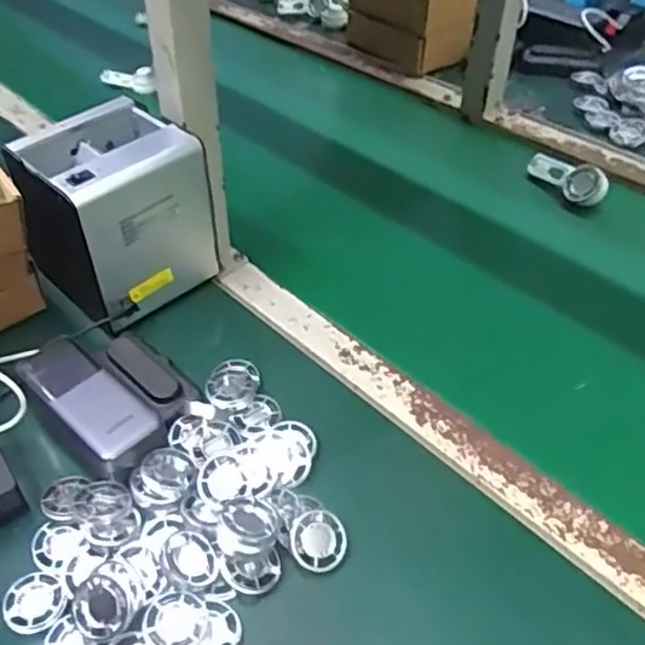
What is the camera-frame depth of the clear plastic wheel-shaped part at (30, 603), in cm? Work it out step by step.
Opposite edges: (1, 603), (67, 603)
Real size parallel to the image plane ≈ 4.3 cm
Size in pixels = 67 − 1 = 66 px
Focal length ≈ 690 px
Depth = focal length × real size / size in pixels = 690 × 4.3 / 66 = 45.0 cm
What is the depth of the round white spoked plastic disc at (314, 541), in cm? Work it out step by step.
Opposite edges: (318, 508), (318, 573)
Real size parallel to the image plane ≈ 4.3 cm
Size in pixels = 573 − 508 = 65 px
Depth = focal length × real size / size in pixels = 690 × 4.3 / 65 = 45.6 cm
